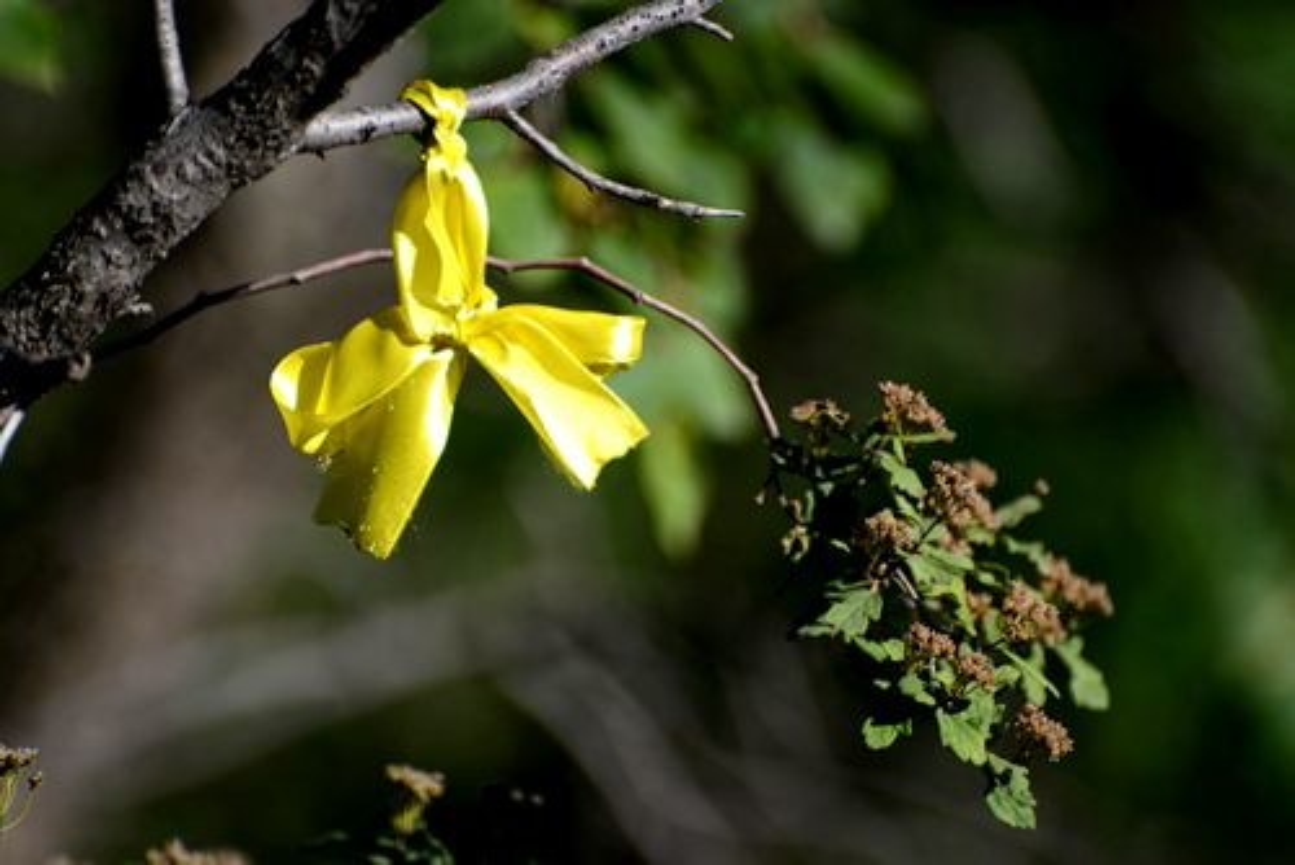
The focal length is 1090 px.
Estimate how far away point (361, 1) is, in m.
0.325
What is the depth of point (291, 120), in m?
0.333
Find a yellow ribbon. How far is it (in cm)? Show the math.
Position in the image: (431, 350)
Edge pixels: (358, 542), (462, 91)
Span in pixels = √((462 - 358)² + (542 - 91)²) = 463 px
Physical span ≈ 15.2 cm
Distance from the camera = focal length × physical span / span in pixels = 1090 × 15.2 / 463 = 35.8 cm
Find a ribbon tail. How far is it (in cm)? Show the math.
Position in the image: (392, 457)
Edge pixels: (348, 534), (449, 353)
Span in pixels = √((449 - 348)² + (534 - 353)²) = 207 px
Physical span ≈ 6.7 cm
Distance from the camera = focal length × physical span / span in pixels = 1090 × 6.7 / 207 = 35.3 cm
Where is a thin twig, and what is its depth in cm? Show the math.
Position in the image: (382, 257)
Edge pixels: (110, 343), (754, 374)
Span in pixels = √((754 - 110)² + (374 - 343)²) = 645 px
Physical span ≈ 21.1 cm
Distance from the camera = focal length × physical span / span in pixels = 1090 × 21.1 / 645 = 35.7 cm
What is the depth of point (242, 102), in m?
0.330
